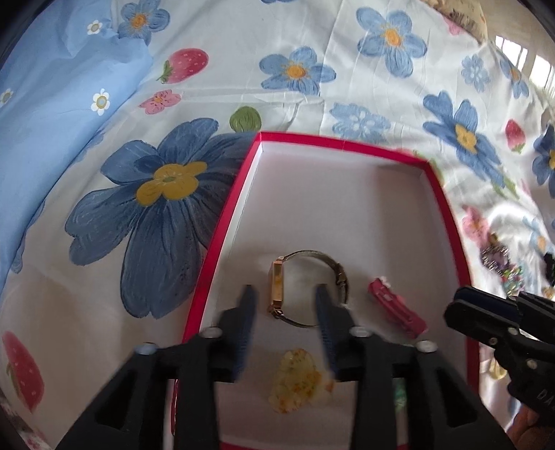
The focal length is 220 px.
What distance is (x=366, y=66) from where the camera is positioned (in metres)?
0.345

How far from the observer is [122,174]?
0.228m

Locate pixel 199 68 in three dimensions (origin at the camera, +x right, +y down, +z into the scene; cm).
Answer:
(-16.6, -33.3, 36.1)

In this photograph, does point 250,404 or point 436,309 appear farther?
point 436,309

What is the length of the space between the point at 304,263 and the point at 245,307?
86mm

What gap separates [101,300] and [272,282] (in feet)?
0.524

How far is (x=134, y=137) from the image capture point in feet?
0.899

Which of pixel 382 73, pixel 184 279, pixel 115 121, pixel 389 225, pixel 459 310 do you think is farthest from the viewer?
pixel 382 73

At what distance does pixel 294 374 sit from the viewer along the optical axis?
4.12 inches

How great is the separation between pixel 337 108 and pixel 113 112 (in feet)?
1.414

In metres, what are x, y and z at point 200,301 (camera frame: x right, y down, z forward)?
(-0.051, 0.050, 0.134)

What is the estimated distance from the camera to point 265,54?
13.61 inches

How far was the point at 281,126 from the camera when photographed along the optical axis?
31.0 centimetres

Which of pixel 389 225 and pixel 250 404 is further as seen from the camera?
pixel 389 225

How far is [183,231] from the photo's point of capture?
0.174 m

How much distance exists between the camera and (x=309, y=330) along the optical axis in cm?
14.1

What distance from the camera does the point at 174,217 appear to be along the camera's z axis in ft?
0.593

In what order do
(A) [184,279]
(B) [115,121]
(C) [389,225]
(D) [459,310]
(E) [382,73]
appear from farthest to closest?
1. (E) [382,73]
2. (B) [115,121]
3. (C) [389,225]
4. (A) [184,279]
5. (D) [459,310]

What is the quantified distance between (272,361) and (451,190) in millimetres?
341

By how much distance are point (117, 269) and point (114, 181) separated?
12.2 cm

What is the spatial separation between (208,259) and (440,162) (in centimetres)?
39.1

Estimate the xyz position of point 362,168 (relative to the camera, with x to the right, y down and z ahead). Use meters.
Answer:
(0.099, -0.068, 0.242)

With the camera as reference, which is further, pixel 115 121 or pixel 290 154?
pixel 115 121
